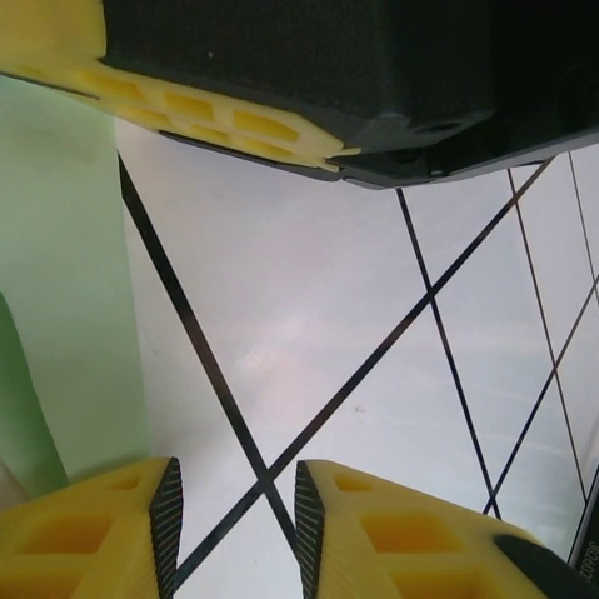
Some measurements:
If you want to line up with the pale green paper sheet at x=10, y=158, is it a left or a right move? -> left
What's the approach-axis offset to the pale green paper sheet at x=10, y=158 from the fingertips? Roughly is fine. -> about 2 centimeters
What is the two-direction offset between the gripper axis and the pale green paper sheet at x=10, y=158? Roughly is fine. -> 4 centimeters left / 6 centimeters up
